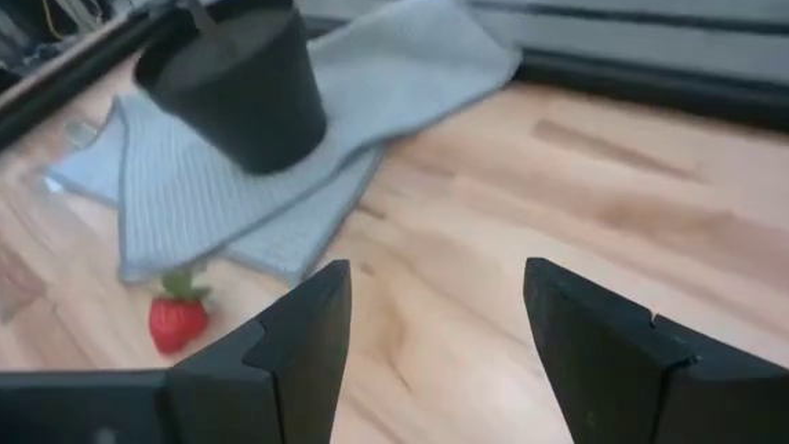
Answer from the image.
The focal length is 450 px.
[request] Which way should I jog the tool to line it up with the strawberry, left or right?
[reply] left
